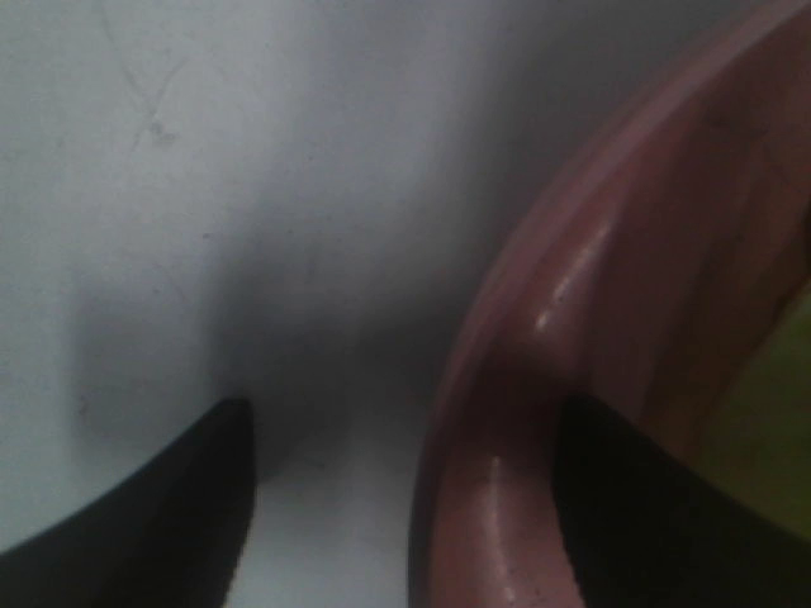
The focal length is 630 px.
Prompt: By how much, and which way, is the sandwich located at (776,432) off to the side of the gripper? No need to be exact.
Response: 0.06 m to the right, roughly.

